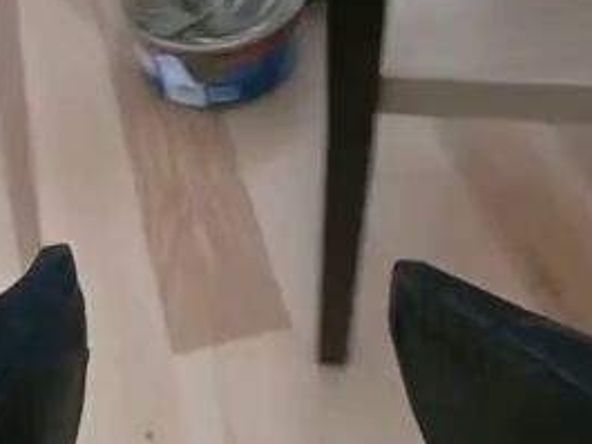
Between the point at (526,237) and the point at (18,43), the more distant from the lens is the point at (18,43).
Looking through the camera, the point at (407,54) is about 15.1 centimetres away.
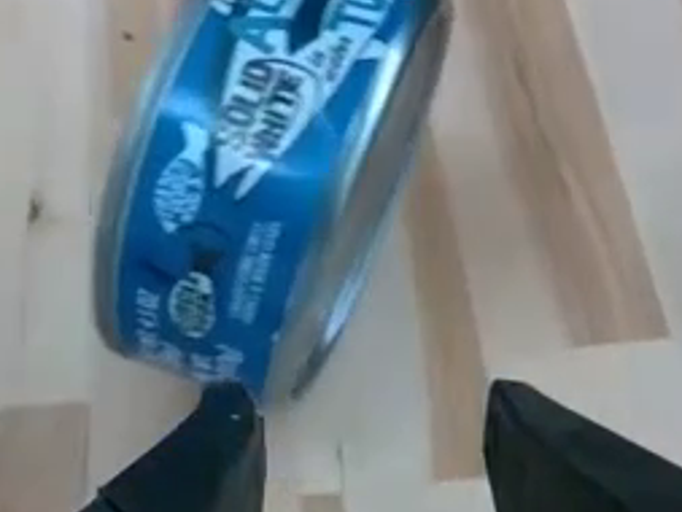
Between the point at (624,30) and the point at (49,230), the more distant from the lens is the point at (624,30).
Looking through the camera, the point at (171,90) is about 12.3 centimetres away.
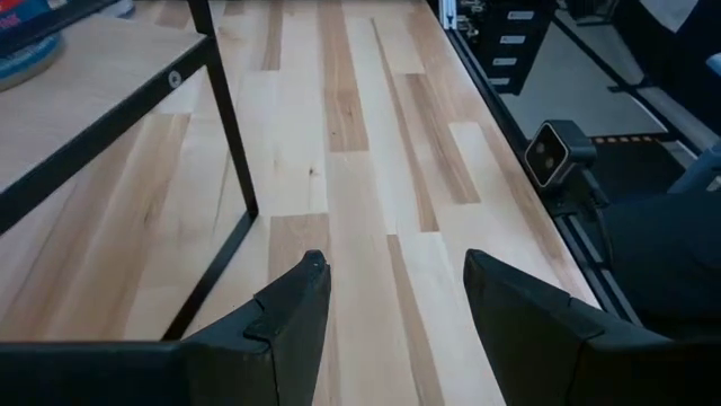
Between the point at (109,102) and the point at (149,205), the more distant from the lens is the point at (149,205).
Looking through the camera, the point at (388,77) is about 43.4 centimetres away.
